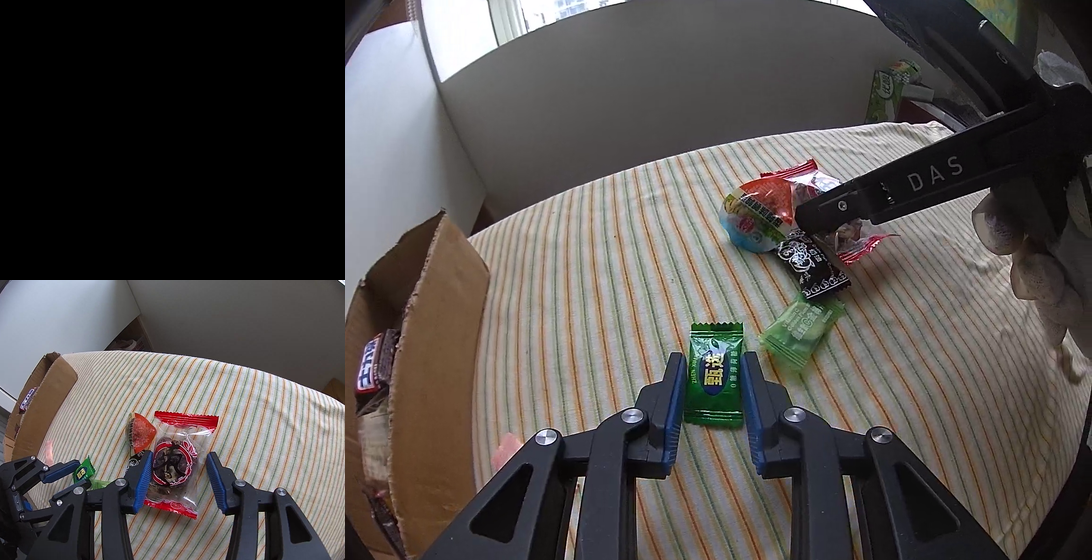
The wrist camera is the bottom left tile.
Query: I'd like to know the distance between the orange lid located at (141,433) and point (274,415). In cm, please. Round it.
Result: 13 cm
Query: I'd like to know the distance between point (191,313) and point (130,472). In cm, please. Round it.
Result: 60 cm
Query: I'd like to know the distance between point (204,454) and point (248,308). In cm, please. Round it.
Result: 52 cm
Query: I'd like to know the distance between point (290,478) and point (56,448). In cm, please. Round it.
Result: 30 cm
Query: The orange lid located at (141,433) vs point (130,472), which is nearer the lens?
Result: point (130,472)
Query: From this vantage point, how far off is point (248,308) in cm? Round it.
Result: 34 cm
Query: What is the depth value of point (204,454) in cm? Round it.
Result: 12 cm
